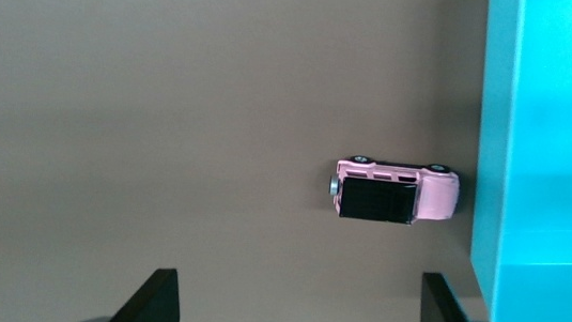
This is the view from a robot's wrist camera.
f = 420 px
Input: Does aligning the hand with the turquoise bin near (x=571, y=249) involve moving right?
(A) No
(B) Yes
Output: (B)
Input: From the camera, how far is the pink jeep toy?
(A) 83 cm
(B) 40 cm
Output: (B)
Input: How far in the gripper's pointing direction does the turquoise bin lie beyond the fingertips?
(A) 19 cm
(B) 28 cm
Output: (B)
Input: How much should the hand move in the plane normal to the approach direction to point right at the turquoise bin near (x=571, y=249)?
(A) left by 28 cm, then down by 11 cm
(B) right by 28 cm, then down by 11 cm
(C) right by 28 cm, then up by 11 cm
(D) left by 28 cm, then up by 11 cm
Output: (B)
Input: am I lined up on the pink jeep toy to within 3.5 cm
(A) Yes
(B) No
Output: (B)
